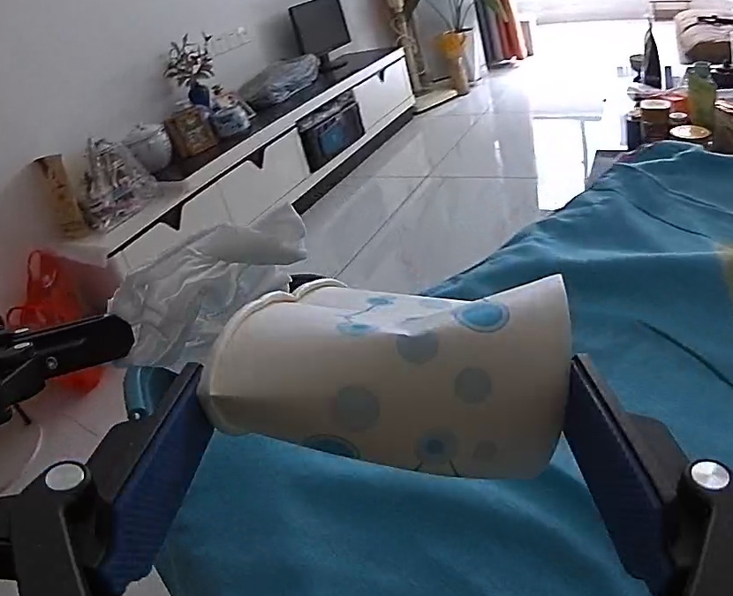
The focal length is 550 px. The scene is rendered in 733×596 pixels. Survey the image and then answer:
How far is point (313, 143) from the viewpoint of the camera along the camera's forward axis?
2.216 meters

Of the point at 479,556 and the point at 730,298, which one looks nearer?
the point at 479,556

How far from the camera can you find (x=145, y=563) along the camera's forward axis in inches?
2.93

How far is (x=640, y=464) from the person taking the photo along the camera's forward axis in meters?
0.076

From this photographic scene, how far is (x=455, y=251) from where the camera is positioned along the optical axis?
1756 millimetres

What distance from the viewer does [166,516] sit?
0.086m

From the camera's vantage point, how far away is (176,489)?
0.305 ft

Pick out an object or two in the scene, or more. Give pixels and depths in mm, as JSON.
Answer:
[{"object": "squashed paper cup", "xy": [393, 382], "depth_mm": 113}]

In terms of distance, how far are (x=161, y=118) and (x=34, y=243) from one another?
725 millimetres

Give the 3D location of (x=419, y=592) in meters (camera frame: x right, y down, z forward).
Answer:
(0.019, 0.110, 0.179)

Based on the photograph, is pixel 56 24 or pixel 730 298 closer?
pixel 730 298

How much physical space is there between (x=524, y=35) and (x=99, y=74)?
295.8 cm

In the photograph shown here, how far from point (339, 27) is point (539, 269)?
111.03 inches

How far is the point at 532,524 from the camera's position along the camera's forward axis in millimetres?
188

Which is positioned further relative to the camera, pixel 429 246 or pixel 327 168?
pixel 327 168

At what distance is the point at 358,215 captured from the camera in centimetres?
213.7

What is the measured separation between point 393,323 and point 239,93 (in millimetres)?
2429

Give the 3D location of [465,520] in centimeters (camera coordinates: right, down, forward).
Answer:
(3.8, 8.8, 19.8)
